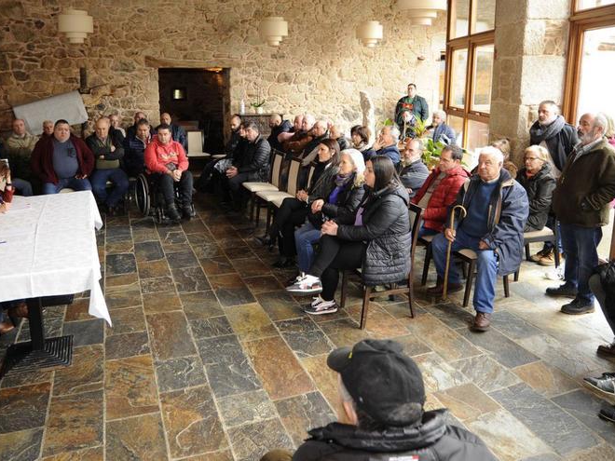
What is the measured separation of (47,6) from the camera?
27.8 ft

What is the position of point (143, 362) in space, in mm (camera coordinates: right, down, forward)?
(-979, 792, 3319)

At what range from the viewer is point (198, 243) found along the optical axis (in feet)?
19.1

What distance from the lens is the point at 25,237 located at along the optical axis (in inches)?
134

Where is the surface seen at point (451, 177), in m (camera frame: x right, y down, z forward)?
(1.15, -0.42, 4.52)

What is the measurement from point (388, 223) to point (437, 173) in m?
1.37

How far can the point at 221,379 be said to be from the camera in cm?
314

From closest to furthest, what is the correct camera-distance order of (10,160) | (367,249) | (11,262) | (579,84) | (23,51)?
(11,262) < (367,249) < (579,84) < (10,160) < (23,51)

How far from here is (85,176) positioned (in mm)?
6744

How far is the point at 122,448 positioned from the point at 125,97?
25.1 ft

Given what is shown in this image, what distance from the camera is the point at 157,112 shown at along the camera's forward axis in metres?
9.39

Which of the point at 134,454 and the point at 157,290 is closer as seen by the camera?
the point at 134,454

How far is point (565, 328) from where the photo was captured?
3.82 meters

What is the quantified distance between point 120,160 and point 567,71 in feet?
17.6

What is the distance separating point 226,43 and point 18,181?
4.45m

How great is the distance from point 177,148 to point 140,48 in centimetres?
306

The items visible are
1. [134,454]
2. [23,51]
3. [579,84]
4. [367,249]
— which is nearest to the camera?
[134,454]

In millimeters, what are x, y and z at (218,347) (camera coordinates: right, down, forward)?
(-562, 741, 3519)

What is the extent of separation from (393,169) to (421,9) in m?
2.69

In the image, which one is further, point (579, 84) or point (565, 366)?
point (579, 84)

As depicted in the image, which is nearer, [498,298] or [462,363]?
[462,363]

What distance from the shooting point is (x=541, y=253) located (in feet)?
17.3

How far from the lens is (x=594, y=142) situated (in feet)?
13.4
